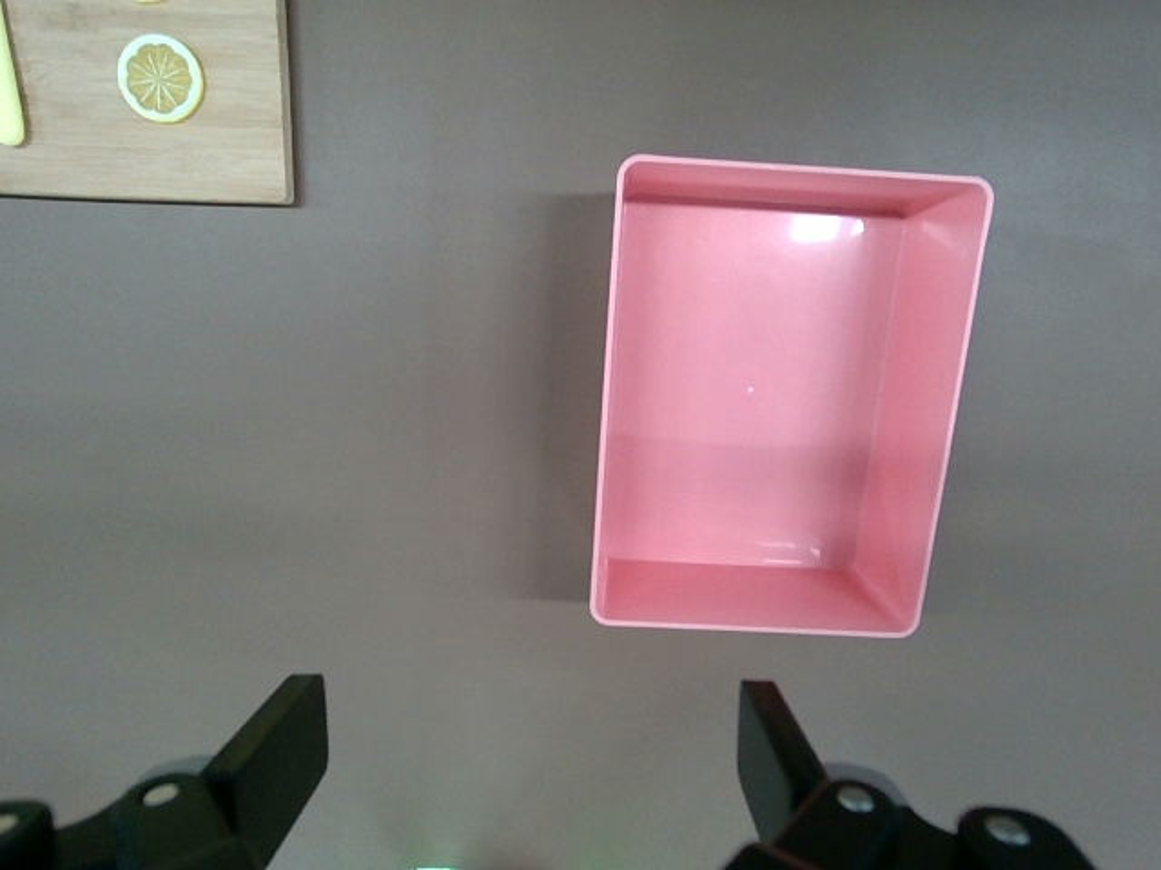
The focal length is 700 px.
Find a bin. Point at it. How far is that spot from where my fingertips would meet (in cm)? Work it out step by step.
Where the fingertips would meet: at (538, 693), depth ≈ 16.4 cm
Bin: at (770, 401), depth ≈ 57.2 cm
Ahead = object depth − fingertip depth = 57.2 − 16.4 = 40.8 cm
Right of the fingertips ≈ 16.1 cm
Down from the fingertips ≈ -8.9 cm
Distance = √(ahead² + right² + down²) = √(40.8² + 16.1² + (-8.9)²) = 44.8 cm
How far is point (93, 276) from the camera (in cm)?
54.7
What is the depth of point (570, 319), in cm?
55.7
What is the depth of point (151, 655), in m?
0.62
